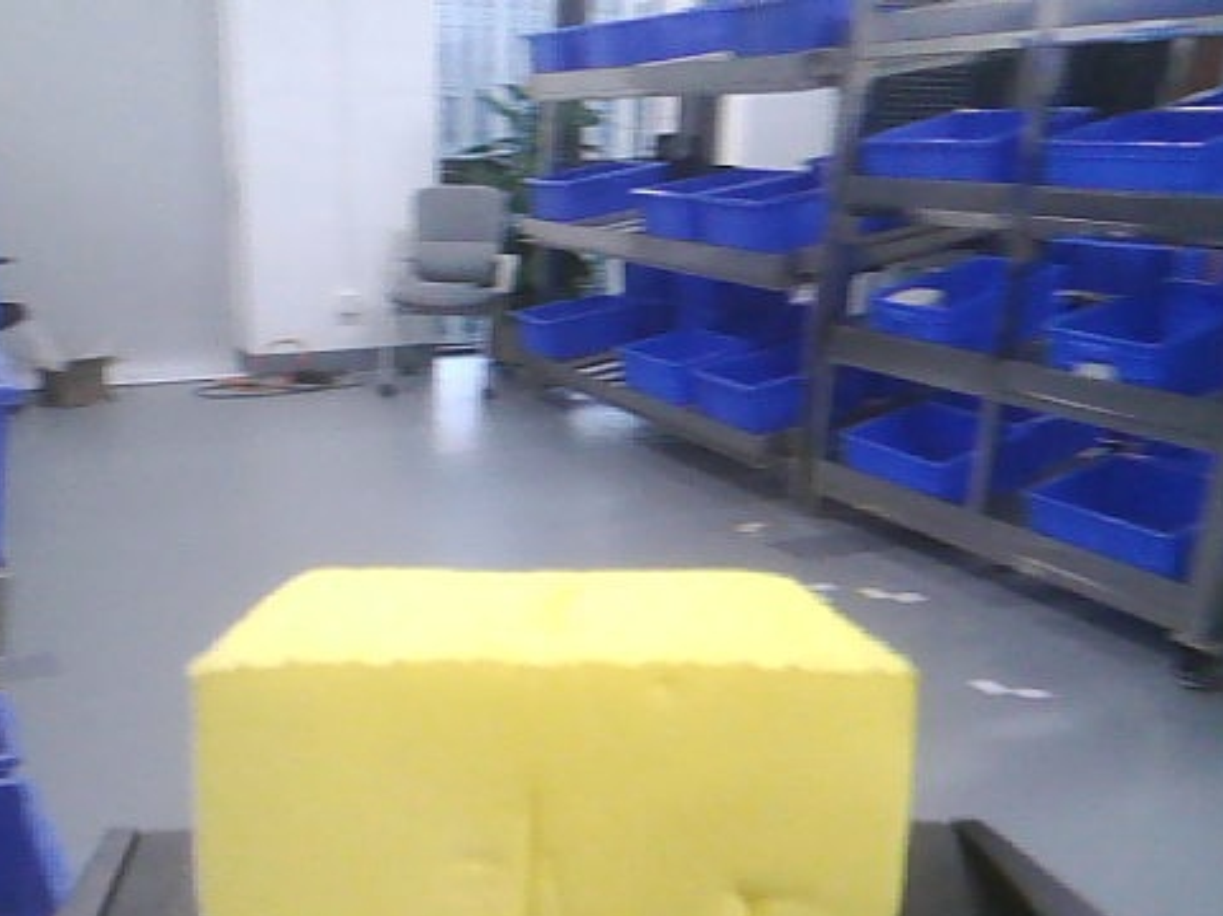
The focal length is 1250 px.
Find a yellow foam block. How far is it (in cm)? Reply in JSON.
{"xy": [550, 891], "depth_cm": 8.6}
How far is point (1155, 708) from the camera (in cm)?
230.1
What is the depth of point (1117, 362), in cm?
269.9
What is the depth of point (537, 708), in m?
0.084
